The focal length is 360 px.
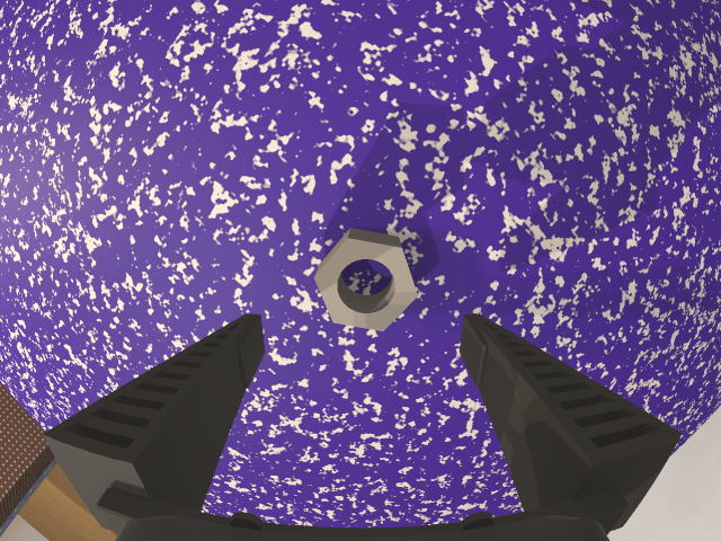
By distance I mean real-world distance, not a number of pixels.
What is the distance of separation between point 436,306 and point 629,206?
0.120m

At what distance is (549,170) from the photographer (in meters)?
0.149

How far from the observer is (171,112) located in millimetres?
145

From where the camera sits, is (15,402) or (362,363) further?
(15,402)

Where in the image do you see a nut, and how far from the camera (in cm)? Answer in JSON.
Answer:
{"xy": [361, 304], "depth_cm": 16.0}

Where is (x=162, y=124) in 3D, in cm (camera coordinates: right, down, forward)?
(-9.7, -7.2, 14.7)

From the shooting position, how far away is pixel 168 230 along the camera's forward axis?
165 millimetres

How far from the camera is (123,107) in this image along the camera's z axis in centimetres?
14.4

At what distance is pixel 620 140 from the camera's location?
14.1 centimetres

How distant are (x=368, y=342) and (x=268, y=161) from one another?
0.101m

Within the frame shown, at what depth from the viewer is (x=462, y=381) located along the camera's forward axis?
0.613 feet

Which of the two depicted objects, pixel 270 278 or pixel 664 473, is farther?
pixel 664 473

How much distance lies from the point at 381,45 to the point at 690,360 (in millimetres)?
295

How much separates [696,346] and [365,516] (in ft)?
0.940

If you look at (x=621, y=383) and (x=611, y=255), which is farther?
(x=621, y=383)

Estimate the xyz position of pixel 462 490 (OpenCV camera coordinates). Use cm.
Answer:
(7.5, 16.1, 22.0)

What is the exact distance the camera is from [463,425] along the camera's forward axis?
0.198m

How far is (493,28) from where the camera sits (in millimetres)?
129
